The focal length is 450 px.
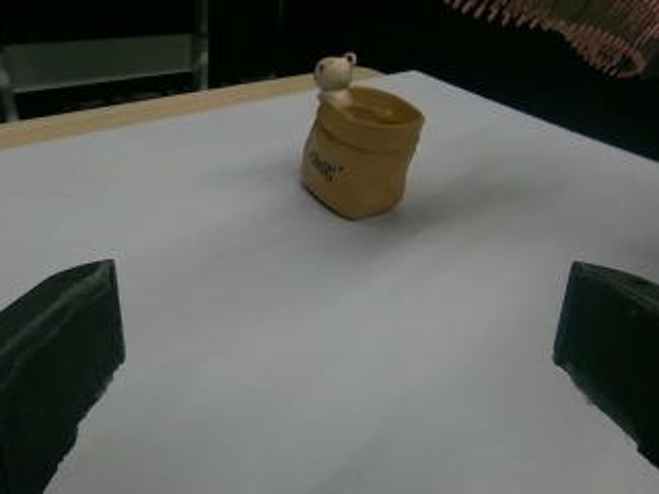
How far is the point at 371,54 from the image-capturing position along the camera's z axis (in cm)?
164.0

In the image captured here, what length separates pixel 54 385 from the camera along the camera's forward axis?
0.207 feet

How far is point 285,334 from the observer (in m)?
0.244

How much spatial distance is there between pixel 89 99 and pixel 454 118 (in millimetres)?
1820

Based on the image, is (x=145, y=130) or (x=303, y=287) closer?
(x=303, y=287)

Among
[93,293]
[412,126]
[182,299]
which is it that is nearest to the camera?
[93,293]

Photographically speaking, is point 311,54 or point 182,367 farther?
point 311,54

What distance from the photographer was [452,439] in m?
0.213

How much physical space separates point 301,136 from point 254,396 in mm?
296

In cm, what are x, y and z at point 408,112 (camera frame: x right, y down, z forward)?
(5.8, -10.0, 33.7)

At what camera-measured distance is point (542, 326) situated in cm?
28.9

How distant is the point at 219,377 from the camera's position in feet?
0.705

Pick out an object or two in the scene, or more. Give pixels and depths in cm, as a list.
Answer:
- pouch [359, 149]: 30.8 cm

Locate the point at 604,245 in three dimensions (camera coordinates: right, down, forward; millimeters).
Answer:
(225, -1, 382)

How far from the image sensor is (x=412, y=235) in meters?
0.343

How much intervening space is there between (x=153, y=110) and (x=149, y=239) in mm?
258

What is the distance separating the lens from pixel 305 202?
1.154ft

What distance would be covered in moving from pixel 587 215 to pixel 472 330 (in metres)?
0.223
